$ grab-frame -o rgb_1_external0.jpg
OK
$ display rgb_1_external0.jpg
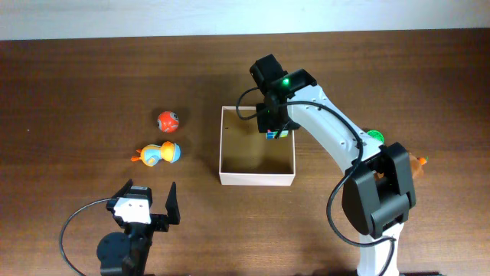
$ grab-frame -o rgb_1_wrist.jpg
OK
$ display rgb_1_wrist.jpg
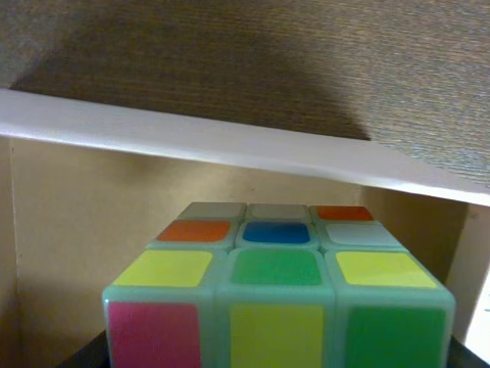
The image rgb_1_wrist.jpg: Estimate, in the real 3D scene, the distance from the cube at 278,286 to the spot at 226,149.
33 millimeters
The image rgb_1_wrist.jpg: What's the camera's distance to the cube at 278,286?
58 millimeters
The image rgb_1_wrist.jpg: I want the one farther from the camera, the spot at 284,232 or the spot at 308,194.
the spot at 308,194
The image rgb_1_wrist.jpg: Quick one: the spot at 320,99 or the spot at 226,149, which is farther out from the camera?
the spot at 320,99
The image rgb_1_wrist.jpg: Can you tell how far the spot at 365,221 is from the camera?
93 millimeters
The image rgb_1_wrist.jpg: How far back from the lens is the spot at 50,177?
180 millimeters
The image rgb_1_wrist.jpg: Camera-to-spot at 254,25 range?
155 millimeters
